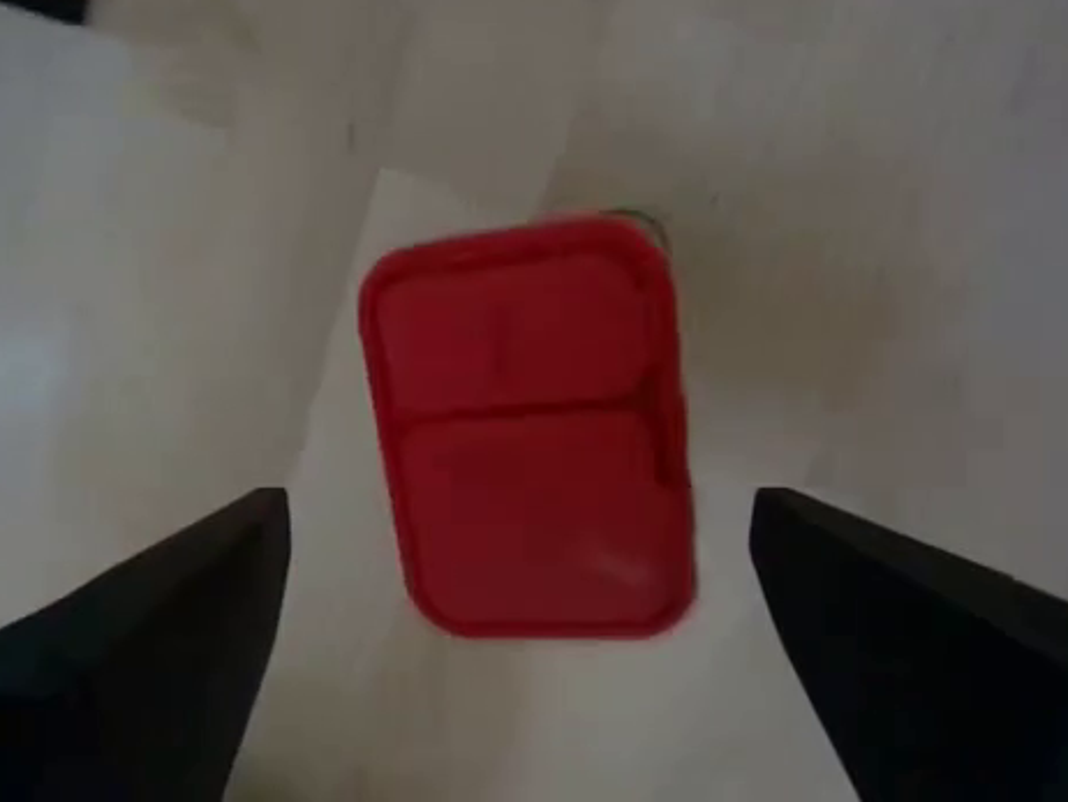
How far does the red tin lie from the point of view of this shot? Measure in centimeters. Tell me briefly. Close to 11.4 cm.
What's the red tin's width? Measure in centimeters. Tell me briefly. 4.8 cm wide.
